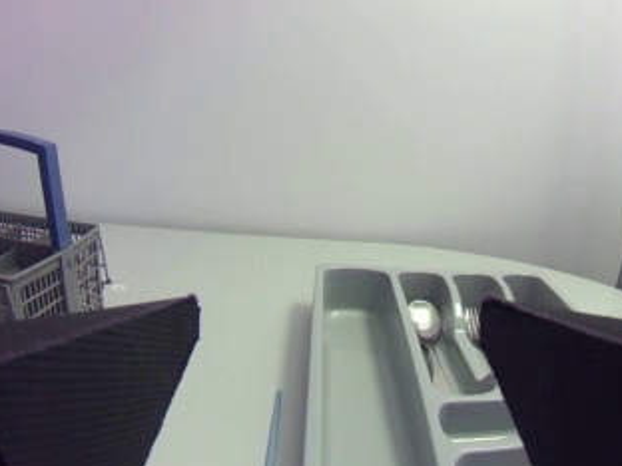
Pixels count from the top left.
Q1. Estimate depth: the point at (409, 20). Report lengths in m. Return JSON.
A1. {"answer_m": 0.709}

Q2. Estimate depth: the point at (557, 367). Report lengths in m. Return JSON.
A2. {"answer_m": 0.069}

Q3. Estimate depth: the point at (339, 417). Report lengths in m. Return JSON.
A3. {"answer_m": 0.352}

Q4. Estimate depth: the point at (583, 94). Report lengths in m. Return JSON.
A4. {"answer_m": 0.741}

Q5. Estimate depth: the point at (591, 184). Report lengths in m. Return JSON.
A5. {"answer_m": 0.797}

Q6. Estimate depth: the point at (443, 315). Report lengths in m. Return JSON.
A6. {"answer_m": 0.488}

